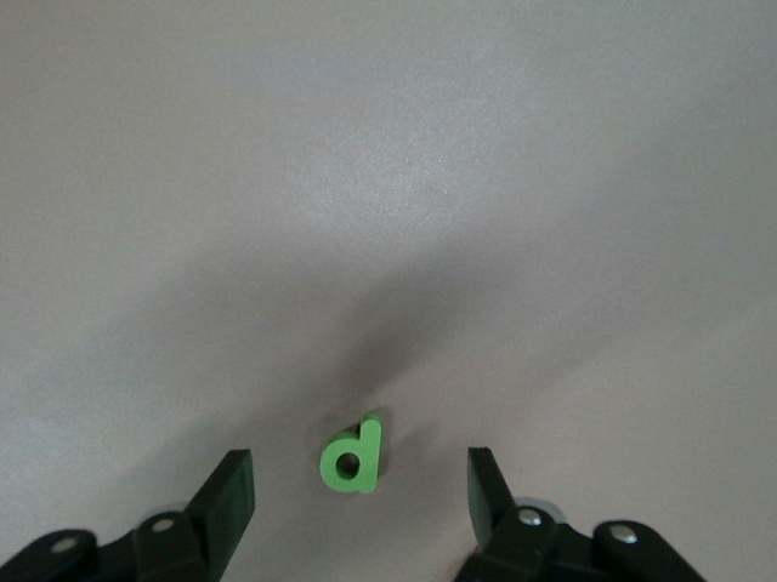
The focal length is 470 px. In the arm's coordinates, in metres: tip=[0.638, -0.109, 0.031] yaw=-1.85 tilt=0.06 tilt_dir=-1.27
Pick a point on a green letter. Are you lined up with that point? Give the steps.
Green letter: pixel (353, 456)
Going straight down, the gripper lands at: (360, 430)
Error right in the image ≈ -0.003 m
Error up in the image ≈ -0.014 m
Image right, in the arm's axes = (cos(yaw), sin(yaw)) = (cos(-1.85), sin(-1.85)) = (-0.276, -0.961)
Image up, in the arm's axes = (-sin(yaw), cos(yaw)) = (0.961, -0.276)
Move = error right · image right + error up · image up = -0.003 · (-0.276, -0.961) + (-0.014) · (0.961, -0.276) = (-0.013, 0.007) m
Target = tip + move = (0.638, -0.109) + (-0.013, 0.007) = (0.625, -0.102) m
Length of the move = √((-0.013)² + 0.007²) = 0.015 m
Lined up (within 0.02 m)? 0.015 < 0.02, so yes
